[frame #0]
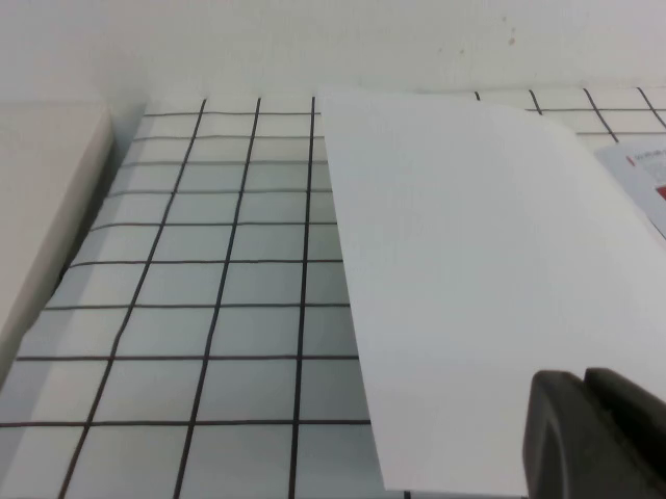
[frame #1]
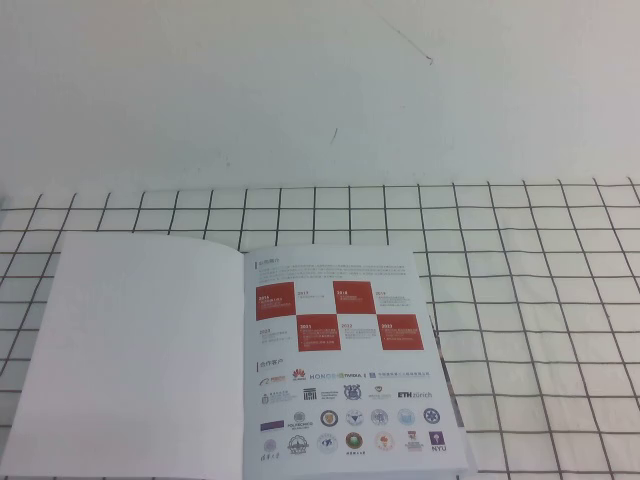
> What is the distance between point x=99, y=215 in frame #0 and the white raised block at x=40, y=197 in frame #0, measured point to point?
roughly 3.9cm
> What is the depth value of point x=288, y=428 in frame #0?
roughly 30.7cm
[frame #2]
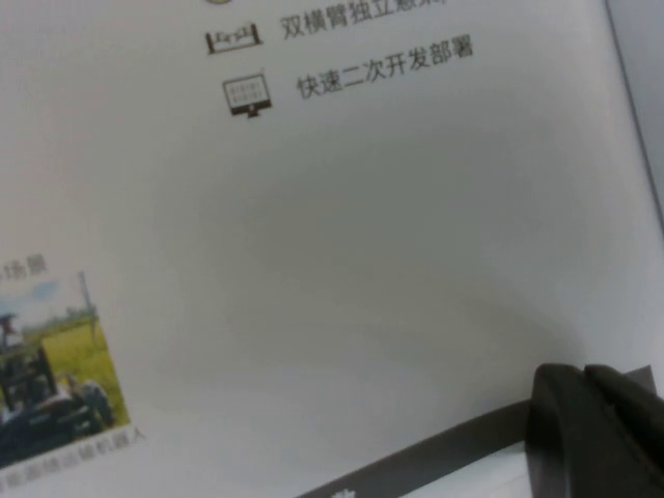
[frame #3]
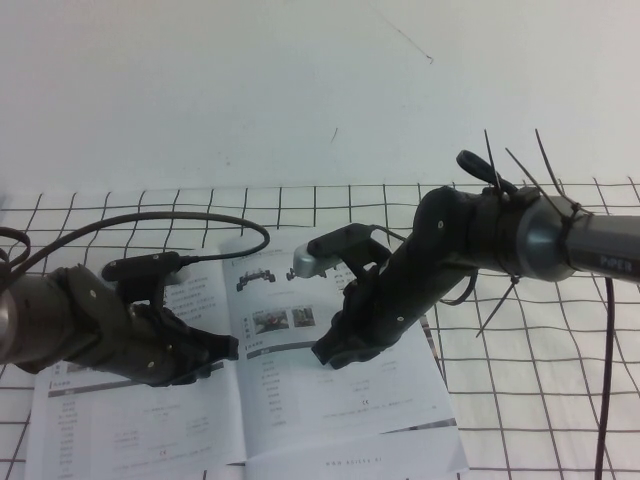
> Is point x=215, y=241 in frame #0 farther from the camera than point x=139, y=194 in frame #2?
yep
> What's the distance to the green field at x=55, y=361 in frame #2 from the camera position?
roughly 9.6cm
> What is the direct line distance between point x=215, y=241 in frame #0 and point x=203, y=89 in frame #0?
roughly 21.1cm
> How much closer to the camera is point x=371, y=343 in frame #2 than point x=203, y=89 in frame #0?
47.2cm
